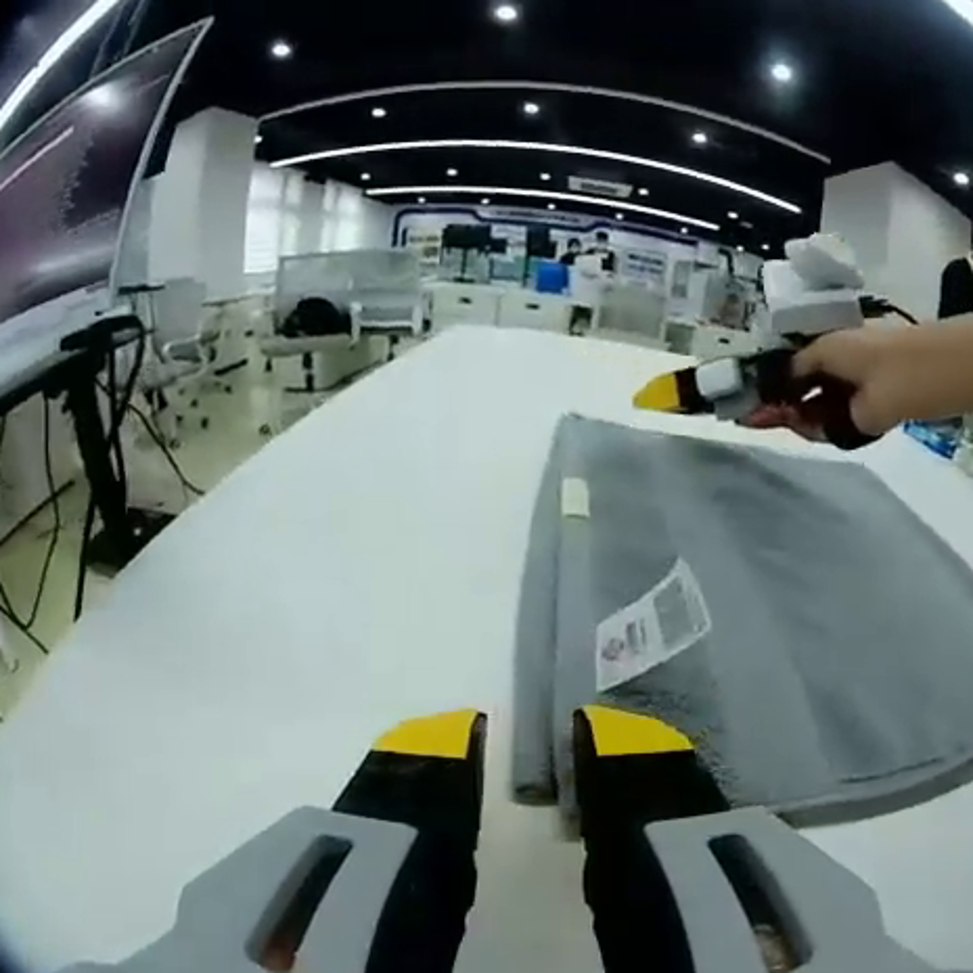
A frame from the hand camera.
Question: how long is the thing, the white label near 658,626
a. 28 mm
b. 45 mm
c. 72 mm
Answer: b

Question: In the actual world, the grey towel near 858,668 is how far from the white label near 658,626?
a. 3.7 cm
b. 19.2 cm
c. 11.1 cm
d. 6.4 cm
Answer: c

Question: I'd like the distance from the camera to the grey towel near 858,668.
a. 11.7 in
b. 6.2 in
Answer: b

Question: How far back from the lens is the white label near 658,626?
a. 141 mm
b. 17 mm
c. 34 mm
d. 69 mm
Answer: a

